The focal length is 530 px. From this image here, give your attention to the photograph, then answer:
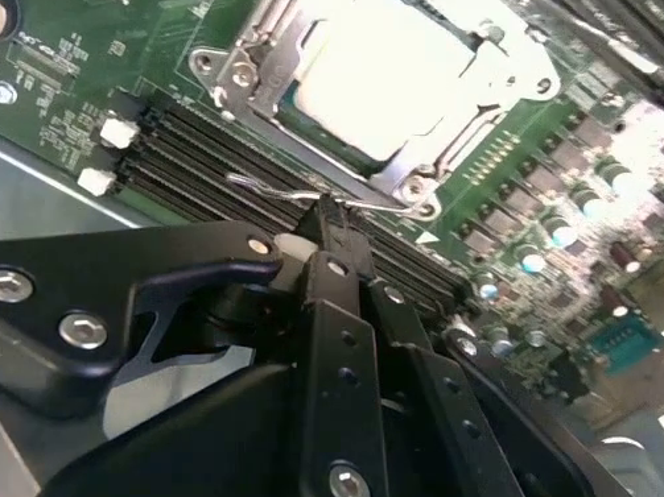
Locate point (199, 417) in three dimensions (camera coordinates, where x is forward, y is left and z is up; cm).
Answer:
(6.9, 1.8, -2.3)

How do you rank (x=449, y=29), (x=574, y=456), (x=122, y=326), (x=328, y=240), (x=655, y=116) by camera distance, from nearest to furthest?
1. (x=122, y=326)
2. (x=574, y=456)
3. (x=328, y=240)
4. (x=449, y=29)
5. (x=655, y=116)

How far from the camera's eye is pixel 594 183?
193 millimetres

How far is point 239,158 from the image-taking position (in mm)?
182

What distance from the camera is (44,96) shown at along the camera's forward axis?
6.71 inches

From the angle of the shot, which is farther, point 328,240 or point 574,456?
point 328,240

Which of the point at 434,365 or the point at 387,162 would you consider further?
the point at 387,162

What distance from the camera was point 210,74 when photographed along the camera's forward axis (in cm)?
16.7

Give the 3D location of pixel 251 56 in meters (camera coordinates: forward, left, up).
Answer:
(0.161, 0.025, 0.059)

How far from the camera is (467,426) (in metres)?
0.086

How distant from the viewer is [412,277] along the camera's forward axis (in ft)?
0.696

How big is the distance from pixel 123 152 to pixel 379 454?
137mm

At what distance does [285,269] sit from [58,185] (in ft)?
0.366

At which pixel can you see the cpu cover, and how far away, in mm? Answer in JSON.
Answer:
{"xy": [252, 53], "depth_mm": 161}

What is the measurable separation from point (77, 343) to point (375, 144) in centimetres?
12.8

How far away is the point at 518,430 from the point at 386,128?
0.339ft

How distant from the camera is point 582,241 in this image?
0.206 meters

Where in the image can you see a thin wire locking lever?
(296,195)

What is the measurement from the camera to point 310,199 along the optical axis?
0.192 metres
